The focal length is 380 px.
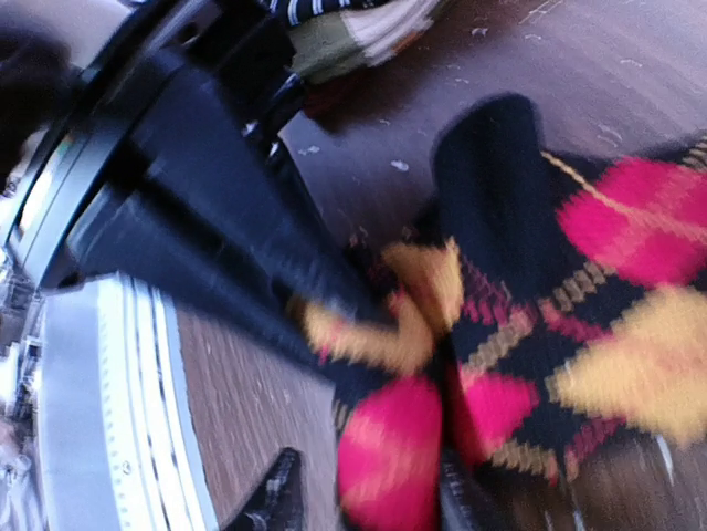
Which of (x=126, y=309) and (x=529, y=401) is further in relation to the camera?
(x=126, y=309)

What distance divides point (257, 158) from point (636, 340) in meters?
0.096

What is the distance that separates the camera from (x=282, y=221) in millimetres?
81

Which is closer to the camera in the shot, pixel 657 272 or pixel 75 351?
pixel 657 272

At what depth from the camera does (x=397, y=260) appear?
0.369 feet

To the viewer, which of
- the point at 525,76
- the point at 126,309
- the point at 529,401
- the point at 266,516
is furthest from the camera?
the point at 126,309

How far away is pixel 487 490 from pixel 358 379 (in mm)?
51

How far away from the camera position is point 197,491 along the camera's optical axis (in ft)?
0.518

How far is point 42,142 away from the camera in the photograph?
74 millimetres

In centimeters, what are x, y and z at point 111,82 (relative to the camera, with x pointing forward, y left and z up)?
(7.2, 6.1, 4.5)

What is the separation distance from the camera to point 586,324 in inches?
3.07

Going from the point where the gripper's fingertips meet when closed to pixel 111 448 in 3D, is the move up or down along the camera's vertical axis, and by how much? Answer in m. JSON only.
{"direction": "down", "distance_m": 0.091}

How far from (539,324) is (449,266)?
0.098 ft

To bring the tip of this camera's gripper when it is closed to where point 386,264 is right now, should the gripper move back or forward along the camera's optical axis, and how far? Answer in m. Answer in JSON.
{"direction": "forward", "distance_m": 0.021}

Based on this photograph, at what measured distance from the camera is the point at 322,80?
0.152 meters

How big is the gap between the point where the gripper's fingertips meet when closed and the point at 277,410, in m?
0.060

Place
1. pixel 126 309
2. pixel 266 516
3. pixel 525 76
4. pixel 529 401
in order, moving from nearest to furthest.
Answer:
pixel 266 516
pixel 529 401
pixel 525 76
pixel 126 309

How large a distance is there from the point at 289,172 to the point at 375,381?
0.252ft

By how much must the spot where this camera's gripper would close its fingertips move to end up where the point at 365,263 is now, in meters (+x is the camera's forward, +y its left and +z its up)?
(0.019, 0.000, 0.054)

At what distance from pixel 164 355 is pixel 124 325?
0.079 metres

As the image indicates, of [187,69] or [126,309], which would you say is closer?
[187,69]

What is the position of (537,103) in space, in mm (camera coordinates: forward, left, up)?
(111, -61, 55)

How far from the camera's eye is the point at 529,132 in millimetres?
94

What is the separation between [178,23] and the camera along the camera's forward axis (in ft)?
0.235

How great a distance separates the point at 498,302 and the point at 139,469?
244 millimetres

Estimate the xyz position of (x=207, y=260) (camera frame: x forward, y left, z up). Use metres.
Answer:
(0.081, 0.034, 0.001)

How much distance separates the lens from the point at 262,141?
0.117 meters
